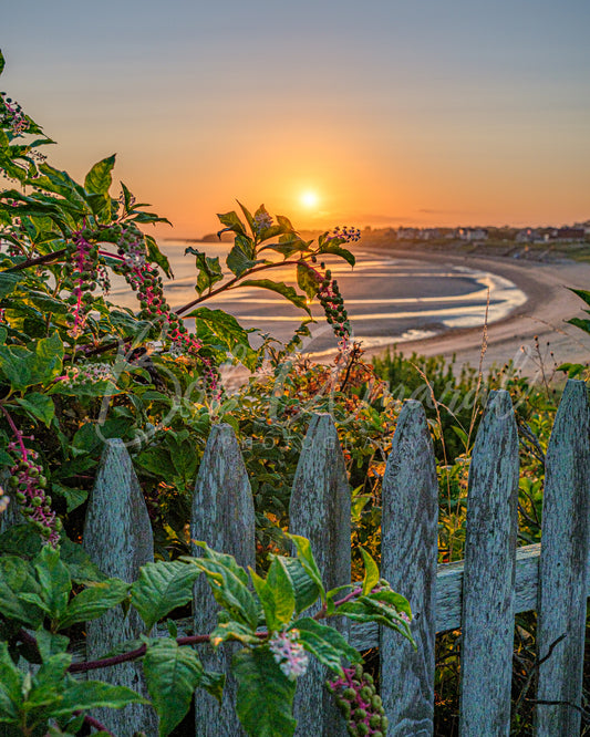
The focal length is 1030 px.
The green berry cluster at (33, 494) lies at roughly 1.13 metres from the camera.
The pokeweed berry cluster at (151, 290) lies at roughly 1.19 metres from the camera.
The wildflower at (289, 653) lies at roughly 0.93 metres from the camera.
The green leaf at (94, 697) lies at roughly 0.91 metres from the camera.
The real width of the wildflower at (289, 653) is roughly 0.03 metres.
The green berry cluster at (33, 494) measures 0.03 metres across.
The real width of the pokeweed berry cluster at (151, 290) is roughly 0.03 metres.
